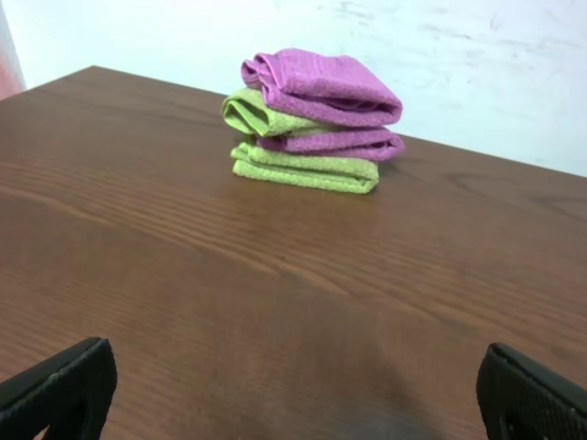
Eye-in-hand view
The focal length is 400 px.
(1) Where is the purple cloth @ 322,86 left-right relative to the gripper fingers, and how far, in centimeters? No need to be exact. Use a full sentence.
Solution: Relative to the jaws, the side-to-side position of the purple cloth @ 322,86 is 3 cm right.
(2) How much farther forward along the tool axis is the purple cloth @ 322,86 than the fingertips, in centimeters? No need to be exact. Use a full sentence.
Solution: In the gripper's forward direction, the gap from the tips to the purple cloth @ 322,86 measures 34 cm.
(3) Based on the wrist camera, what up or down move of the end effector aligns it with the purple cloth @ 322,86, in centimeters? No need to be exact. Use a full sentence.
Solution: In the wrist camera image, the vertical offset of the purple cloth @ 322,86 from the gripper's pointing line is 2 cm up.
